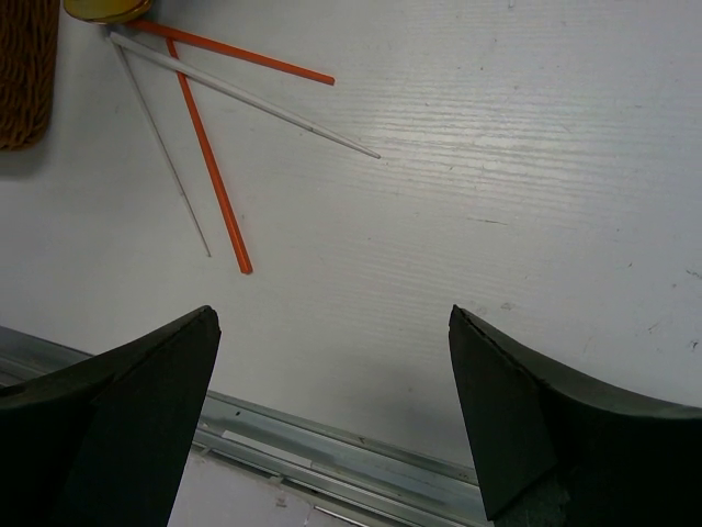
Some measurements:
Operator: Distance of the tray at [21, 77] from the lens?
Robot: About 33.5 centimeters.
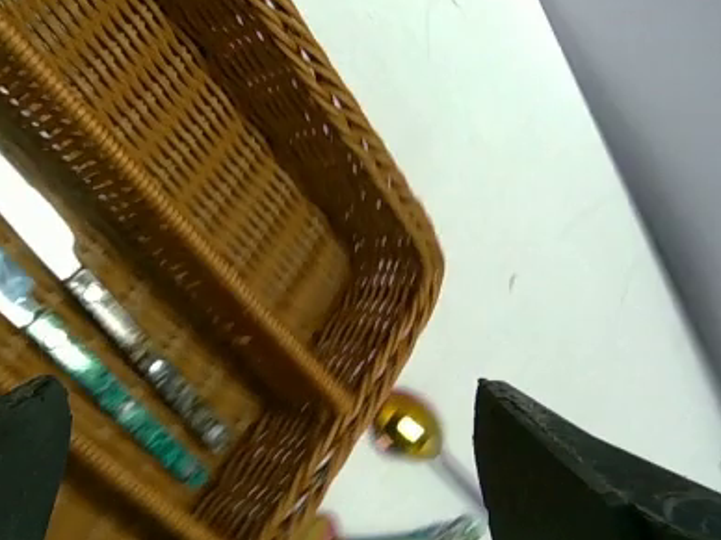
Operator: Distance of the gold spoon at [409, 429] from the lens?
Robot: About 45.3 centimeters.
